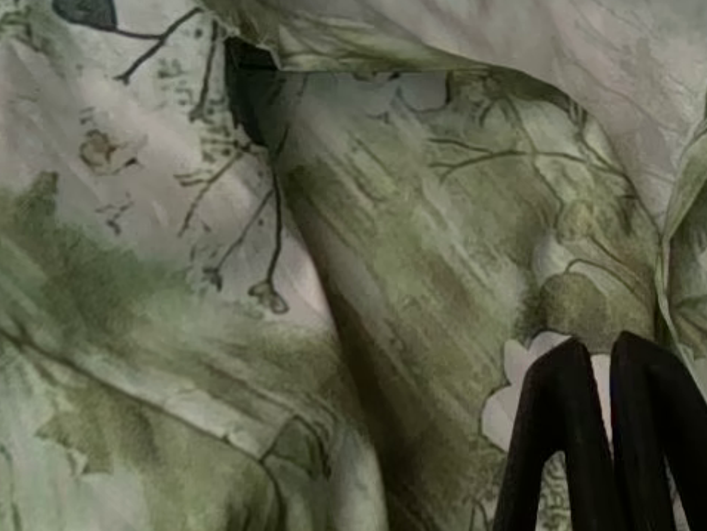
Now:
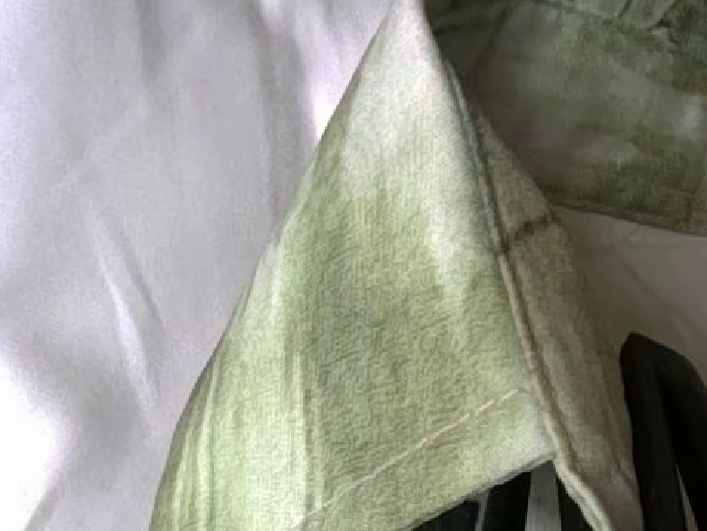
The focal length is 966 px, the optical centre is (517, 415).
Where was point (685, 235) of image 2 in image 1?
out of view
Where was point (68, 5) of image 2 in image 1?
out of view
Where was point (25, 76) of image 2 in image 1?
out of view
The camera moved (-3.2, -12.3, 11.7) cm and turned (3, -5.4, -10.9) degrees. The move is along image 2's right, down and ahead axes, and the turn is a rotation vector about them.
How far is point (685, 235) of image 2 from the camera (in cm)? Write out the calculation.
In image 1: out of view, so can't triangulate
Depth ≈ 18.6 cm
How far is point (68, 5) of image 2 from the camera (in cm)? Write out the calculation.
In image 1: out of view, so can't triangulate
Depth ≈ 14.0 cm
